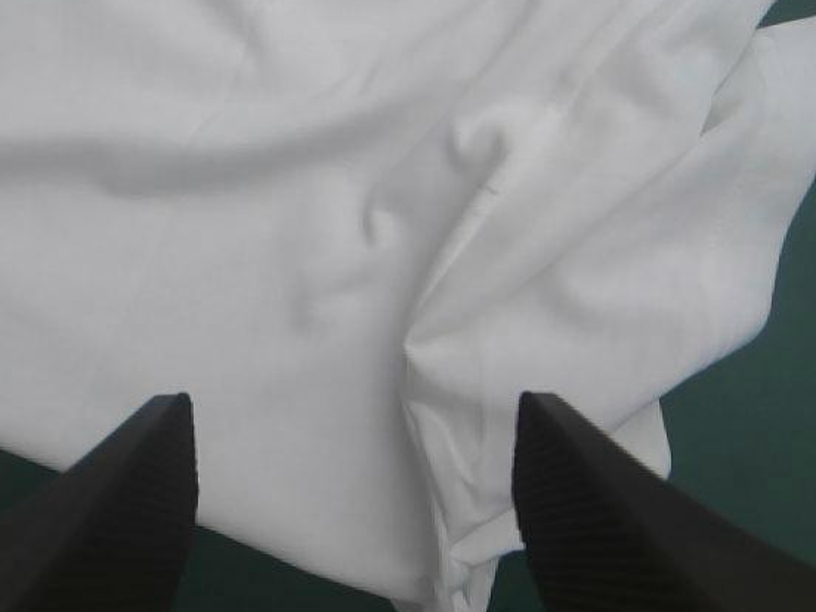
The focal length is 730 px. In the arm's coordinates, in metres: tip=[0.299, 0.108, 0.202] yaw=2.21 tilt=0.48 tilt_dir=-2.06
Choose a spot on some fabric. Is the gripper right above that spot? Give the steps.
Fabric: pixel (351, 191)
Where the gripper would land: (413, 387)
Error right in the image ≈ -0.025 m
Error up in the image ≈ 0.062 m
Image right, in the arm's axes = (cos(yaw), sin(yaw)) = (cos(2.21), sin(2.21)) = (-0.597, 0.803)
Image up, in the arm's axes = (-sin(yaw), cos(yaw)) = (-0.803, -0.597)
Move = error right × image right + error up × image up = -0.025 × (-0.597, 0.803) + 0.062 × (-0.803, -0.597) = (-0.035, -0.057) m
Target = tip + move = (0.299, 0.108) + (-0.035, -0.057) = (0.264, 0.051) m
Length of the move = √((-0.035)² + (-0.057)²) = 0.067 m
Lined up (within 0.02 m)? 0.067 ≥ 0.02, so no
